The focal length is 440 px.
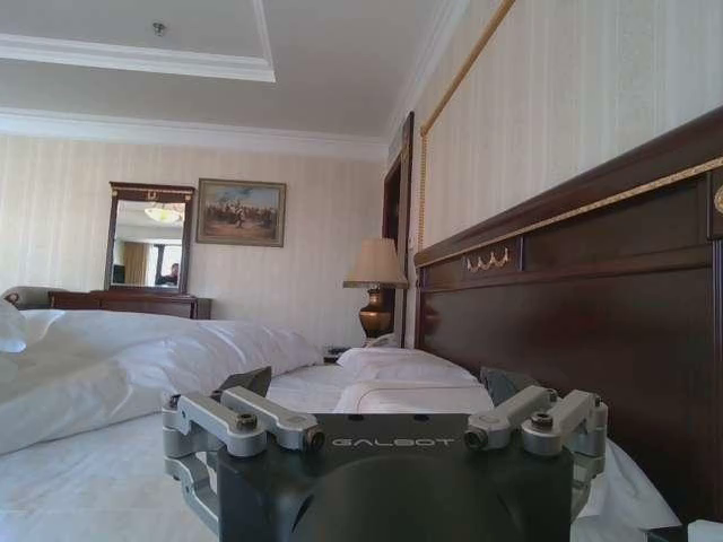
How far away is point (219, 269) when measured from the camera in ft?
13.26

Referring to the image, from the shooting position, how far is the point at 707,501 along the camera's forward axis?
2.044 ft

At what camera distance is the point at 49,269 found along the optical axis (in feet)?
12.78

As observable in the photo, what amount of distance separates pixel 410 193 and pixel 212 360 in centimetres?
202.3

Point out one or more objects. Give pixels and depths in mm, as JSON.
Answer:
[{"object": "headboard", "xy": [588, 304], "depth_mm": 929}]

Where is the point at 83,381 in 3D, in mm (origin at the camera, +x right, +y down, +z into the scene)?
(-626, 247, 1008)

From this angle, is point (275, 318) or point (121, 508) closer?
point (121, 508)

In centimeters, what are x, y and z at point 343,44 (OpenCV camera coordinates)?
(-7.0, -142.7, 273.1)

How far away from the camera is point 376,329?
279.9 cm

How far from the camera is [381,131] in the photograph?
4048mm

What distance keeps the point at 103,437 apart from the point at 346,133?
3632 millimetres

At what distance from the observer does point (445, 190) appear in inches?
85.90

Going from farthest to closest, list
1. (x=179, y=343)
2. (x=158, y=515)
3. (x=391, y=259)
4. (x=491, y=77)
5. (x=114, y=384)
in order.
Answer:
(x=391, y=259) > (x=491, y=77) > (x=179, y=343) > (x=114, y=384) > (x=158, y=515)

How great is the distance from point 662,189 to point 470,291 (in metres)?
0.94

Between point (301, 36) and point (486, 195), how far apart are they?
68.87 inches

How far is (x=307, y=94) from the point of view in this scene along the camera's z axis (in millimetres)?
3400

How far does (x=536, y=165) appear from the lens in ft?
4.16

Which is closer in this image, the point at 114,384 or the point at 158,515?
the point at 158,515
